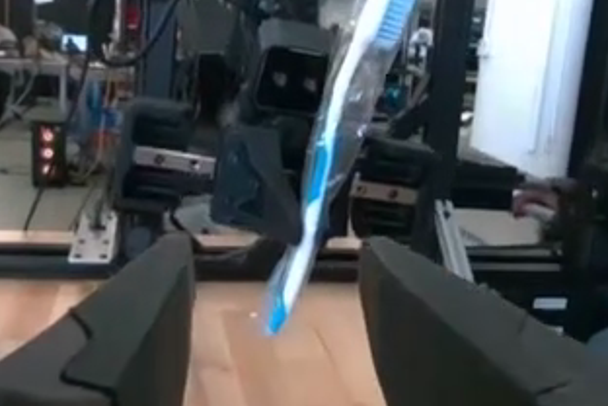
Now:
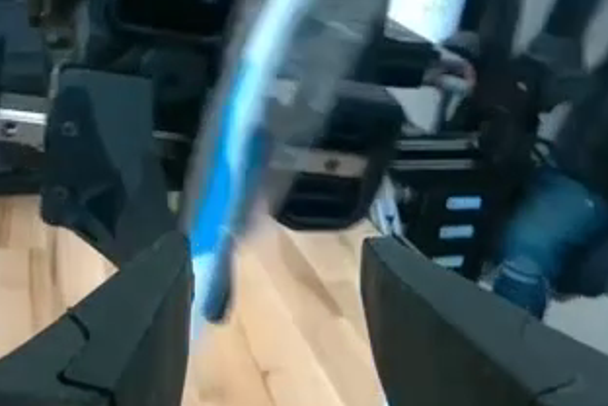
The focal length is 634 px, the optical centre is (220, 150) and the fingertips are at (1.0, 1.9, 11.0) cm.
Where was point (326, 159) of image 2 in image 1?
[388, 190]
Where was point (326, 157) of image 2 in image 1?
[388, 189]
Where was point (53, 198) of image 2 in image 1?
[218, 203]
